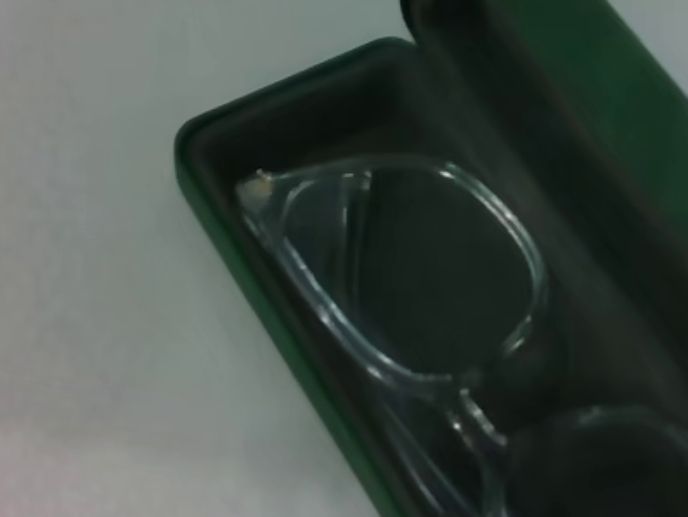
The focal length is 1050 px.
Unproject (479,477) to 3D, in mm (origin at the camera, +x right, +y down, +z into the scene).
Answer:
(27, 43, 207)

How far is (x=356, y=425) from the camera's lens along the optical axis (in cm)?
21.0

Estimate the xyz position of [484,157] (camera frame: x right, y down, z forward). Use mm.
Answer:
(32, -23, 235)

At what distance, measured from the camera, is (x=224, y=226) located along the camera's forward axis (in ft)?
0.75

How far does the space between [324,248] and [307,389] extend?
0.099 feet

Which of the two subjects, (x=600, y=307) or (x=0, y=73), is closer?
(x=600, y=307)

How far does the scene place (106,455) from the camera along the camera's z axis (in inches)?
8.66

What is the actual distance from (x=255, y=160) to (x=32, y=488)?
0.08 meters

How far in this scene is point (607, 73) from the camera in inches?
6.88

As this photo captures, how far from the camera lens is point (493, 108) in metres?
0.23

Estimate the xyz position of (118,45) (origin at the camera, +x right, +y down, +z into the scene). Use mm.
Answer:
(-55, -52, 261)

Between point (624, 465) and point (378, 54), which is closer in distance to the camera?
point (624, 465)

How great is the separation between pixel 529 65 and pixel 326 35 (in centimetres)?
9.5

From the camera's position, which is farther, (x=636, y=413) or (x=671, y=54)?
(x=671, y=54)

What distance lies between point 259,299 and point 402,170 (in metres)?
0.04

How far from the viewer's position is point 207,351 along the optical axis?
0.23 m

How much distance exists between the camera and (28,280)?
0.769 feet

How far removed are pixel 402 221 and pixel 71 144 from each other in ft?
0.26

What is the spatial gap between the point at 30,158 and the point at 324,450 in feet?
0.31

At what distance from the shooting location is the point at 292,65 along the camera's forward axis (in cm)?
26.2

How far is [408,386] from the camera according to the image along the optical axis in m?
0.21
